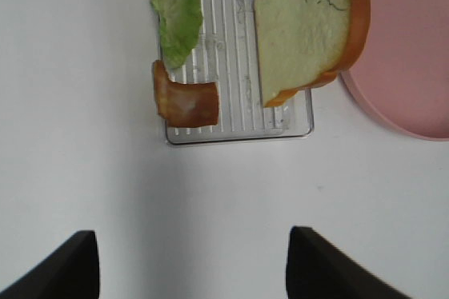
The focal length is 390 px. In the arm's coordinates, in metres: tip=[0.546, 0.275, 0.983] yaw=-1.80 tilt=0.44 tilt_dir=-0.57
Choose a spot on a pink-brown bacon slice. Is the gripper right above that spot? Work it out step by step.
Pink-brown bacon slice: pixel (188, 105)
Going straight down, the gripper lands at: (142, 200)
Gap right in the image ~ 0.041 m
Gap up in the image ~ 0.090 m
Image right, in the arm's axes = (cos(yaw), sin(yaw)) = (cos(-1.80), sin(-1.80)) = (-0.227, -0.974)
Image up, in the arm's axes = (-sin(yaw), cos(yaw)) = (0.974, -0.227)
Move = gap right * image right + gap up * image up = 0.041 * (-0.227, -0.974) + 0.090 * (0.974, -0.227) = (0.078, -0.060) m
New position = tip + move = (0.546, 0.275) + (0.078, -0.060) = (0.624, 0.215) m
Distance to move = sqrt(0.078**2 + (-0.060)**2) = 0.098 m
Lined up (within 0.02 m)? 0.098 >= 0.02, so no
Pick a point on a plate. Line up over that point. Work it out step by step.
Plate: pixel (398, 80)
Going straight down, the gripper lands at: (142, 200)
Gap right in the image ~ 0.263 m
Gap up in the image ~ 0.127 m
Image right, in the arm's axes = (cos(yaw), sin(yaw)) = (cos(-1.80), sin(-1.80)) = (-0.227, -0.974)
Image up, in the arm's axes = (-sin(yaw), cos(yaw)) = (0.974, -0.227)
Move = gap right * image right + gap up * image up = 0.263 * (-0.227, -0.974) + 0.127 * (0.974, -0.227) = (0.064, -0.285) m
New position = tip + move = (0.546, 0.275) + (0.064, -0.285) = (0.610, -0.010) m
Distance to move = sqrt(0.064**2 + (-0.285)**2) = 0.292 m
Already lined up (within 0.02 m)? 0.292 >= 0.02, so no
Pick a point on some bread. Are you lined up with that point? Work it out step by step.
Bread: pixel (313, 21)
Going straight down, the gripper lands at: (142, 200)
Gap right in the image ~ 0.121 m
Gap up in the image ~ 0.143 m
Image right, in the arm's axes = (cos(yaw), sin(yaw)) = (cos(-1.80), sin(-1.80)) = (-0.227, -0.974)
Image up, in the arm's axes = (-sin(yaw), cos(yaw)) = (0.974, -0.227)
Move = gap right * image right + gap up * image up = 0.121 * (-0.227, -0.974) + 0.143 * (0.974, -0.227) = (0.112, -0.150) m
New position = tip + move = (0.546, 0.275) + (0.112, -0.150) = (0.658, 0.125) m
Distance to move = sqrt(0.112**2 + (-0.150)**2) = 0.187 m
Lined up (within 0.02 m)? 0.187 >= 0.02, so no
